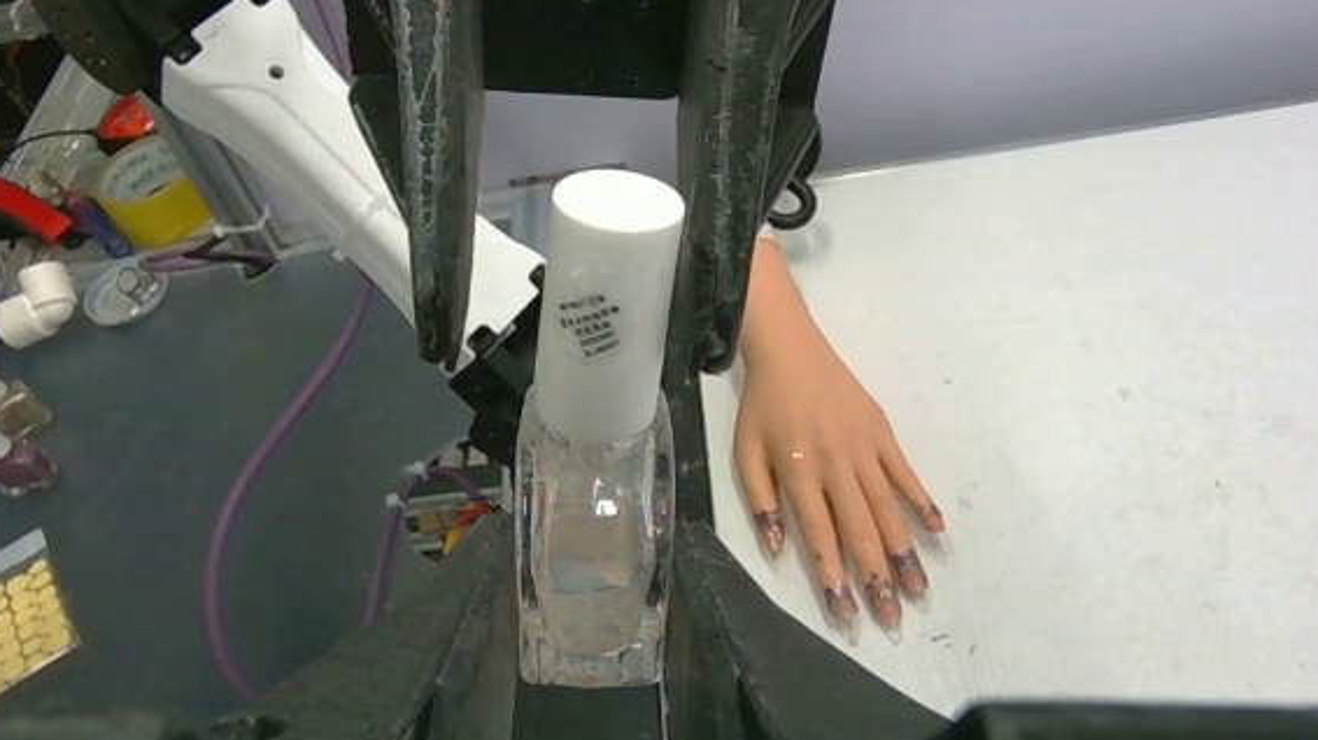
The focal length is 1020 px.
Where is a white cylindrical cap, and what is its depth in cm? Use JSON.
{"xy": [615, 210], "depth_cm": 11.2}
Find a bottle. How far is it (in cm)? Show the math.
Pixel: (594, 433)
Endpoints: (587, 686), (605, 169)
Span in pixels = sqrt((605 - 587)^2 + (686 - 169)^2) = 517 px
Actual span ≈ 6.8 cm
Distance from the camera = focal length * actual span / span in pixels = 1020 * 6.8 / 517 = 13.4 cm
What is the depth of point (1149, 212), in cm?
66.3
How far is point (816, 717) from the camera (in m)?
0.077
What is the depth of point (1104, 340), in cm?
60.7
